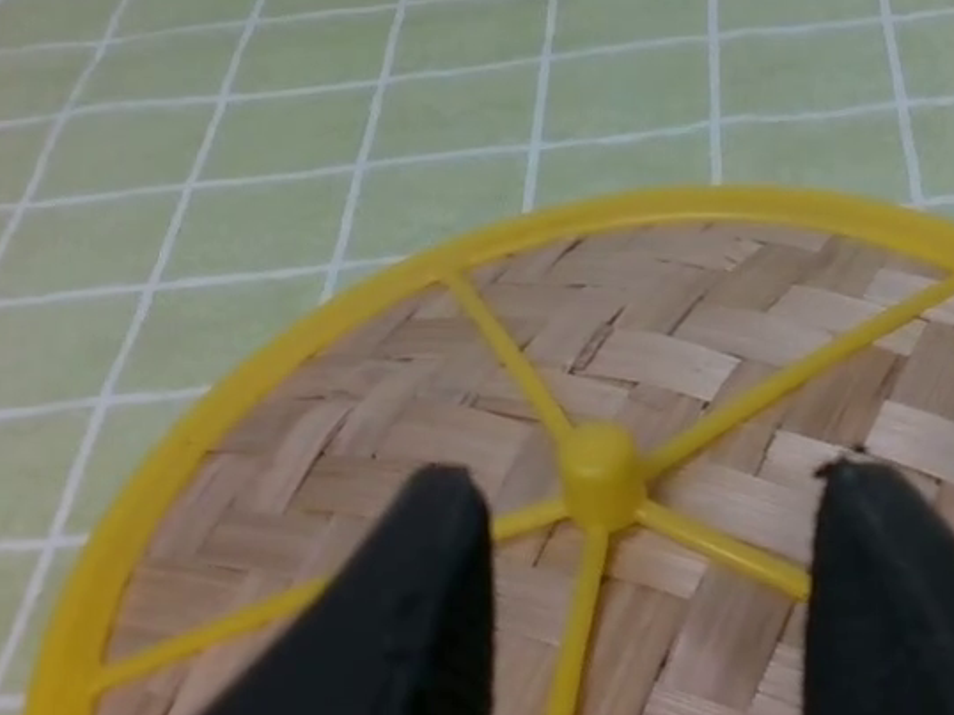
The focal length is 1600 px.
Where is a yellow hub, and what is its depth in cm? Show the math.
Location: (603, 479)
Opposite edges: (593, 423), (612, 530)
Span in the image = √((612 - 593)² + (530 - 423)²) = 109 px
True span ≈ 1.9 cm
Distance from the camera = focal length × true span / span in the image = 1600 × 1.9 / 109 = 27.9 cm
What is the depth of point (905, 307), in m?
0.31
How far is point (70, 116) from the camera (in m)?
0.43
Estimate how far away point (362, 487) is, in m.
0.30
